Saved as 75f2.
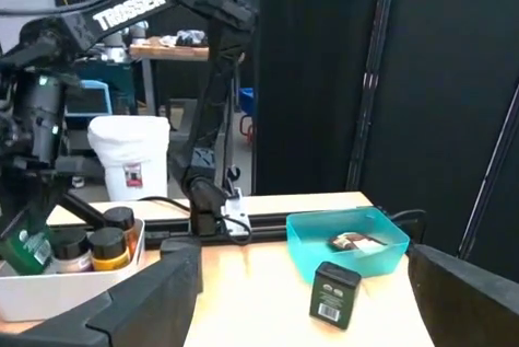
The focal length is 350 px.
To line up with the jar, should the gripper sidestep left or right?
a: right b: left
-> b
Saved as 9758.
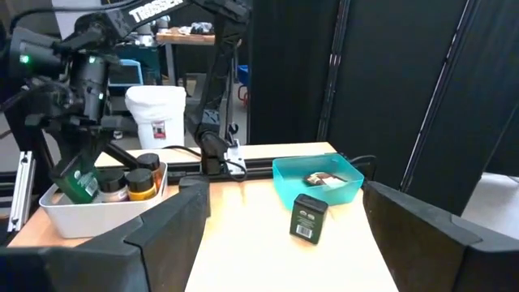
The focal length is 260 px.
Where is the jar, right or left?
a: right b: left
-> b
